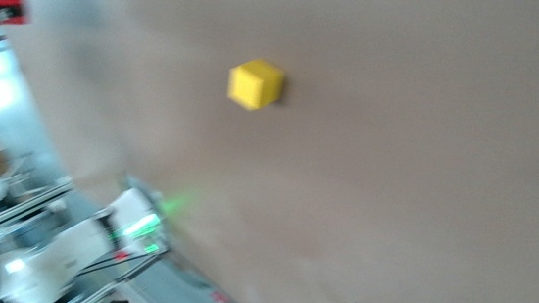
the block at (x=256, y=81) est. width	7.7 cm.
